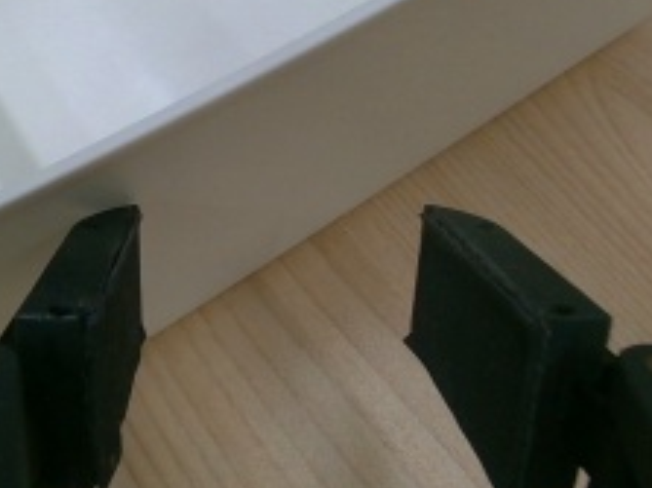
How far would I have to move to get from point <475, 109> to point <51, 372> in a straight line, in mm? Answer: Approximately 143 millimetres.
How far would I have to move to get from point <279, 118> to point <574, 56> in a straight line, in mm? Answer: Approximately 129 millimetres.
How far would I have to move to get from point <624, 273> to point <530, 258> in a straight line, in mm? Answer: Approximately 107 millimetres.
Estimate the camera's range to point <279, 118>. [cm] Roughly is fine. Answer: Approximately 10 centimetres.
